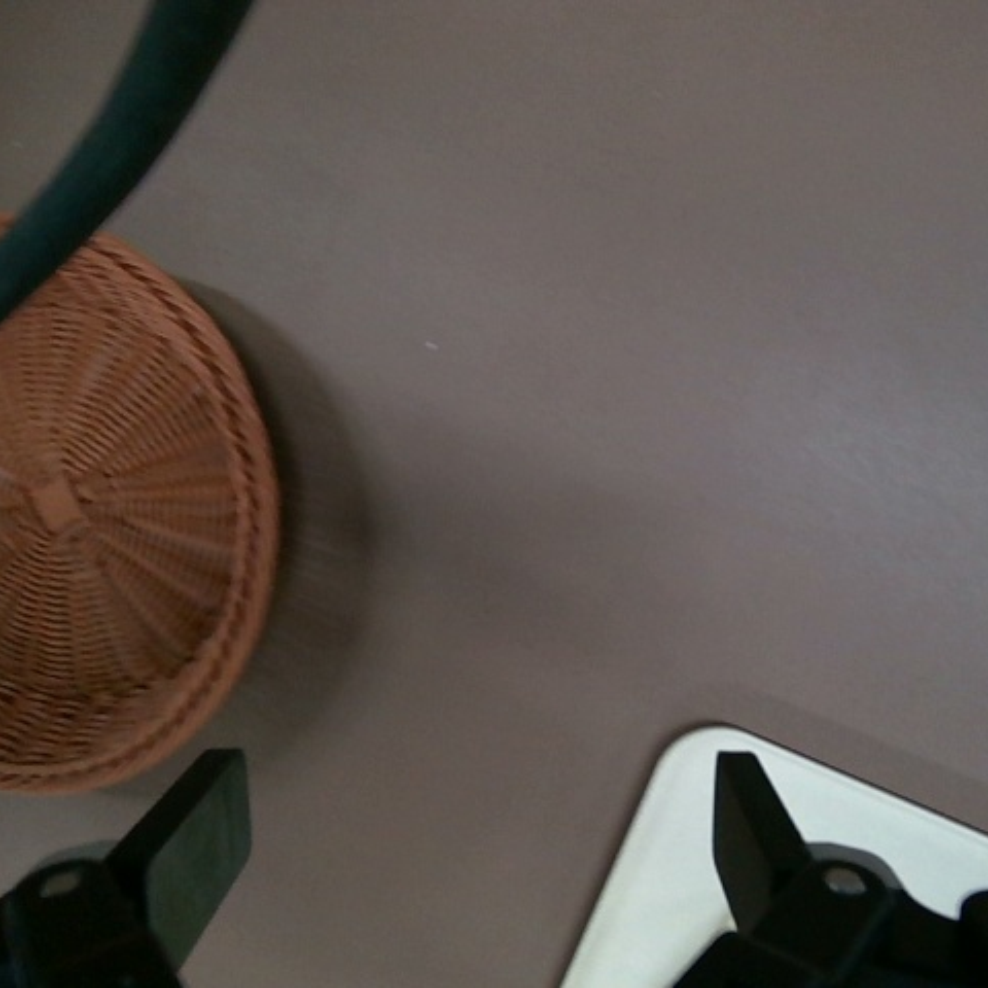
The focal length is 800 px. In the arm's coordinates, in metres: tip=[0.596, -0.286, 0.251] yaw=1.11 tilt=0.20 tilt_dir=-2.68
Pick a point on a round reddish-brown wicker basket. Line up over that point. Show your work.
Round reddish-brown wicker basket: pixel (81, 530)
Spot straight below the gripper: (600, 585)
Gap right in the picture ≈ -0.283 m
Gap up in the picture ≈ 0.029 m
Picture right, in the arm's axes = (cos(yaw), sin(yaw)) = (cos(1.11), sin(1.11)) = (0.445, 0.896)
Picture up, in the arm's axes = (-sin(yaw), cos(yaw)) = (-0.896, 0.445)
Move = gap right * picture right + gap up * picture up = -0.283 * (0.445, 0.896) + 0.029 * (-0.896, 0.445) = (-0.152, -0.241) m
New position = tip + move = (0.596, -0.286) + (-0.152, -0.241) = (0.444, -0.527) m
Length of the move = sqrt((-0.152)^2 + (-0.241)^2) = 0.285 m
Already lined up (within 0.02 m)? 0.285 >= 0.02, so no
